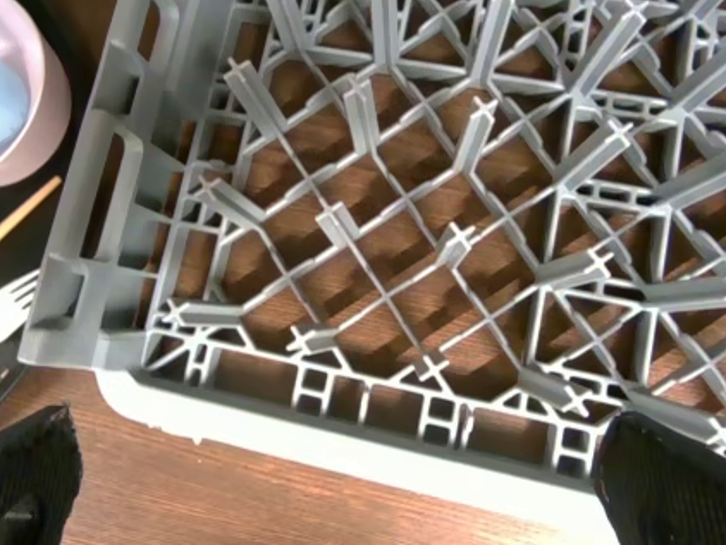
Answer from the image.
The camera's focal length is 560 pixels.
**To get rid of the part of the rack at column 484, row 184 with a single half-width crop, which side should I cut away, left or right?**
Right

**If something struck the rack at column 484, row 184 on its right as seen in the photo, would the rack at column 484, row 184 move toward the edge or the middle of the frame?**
The middle

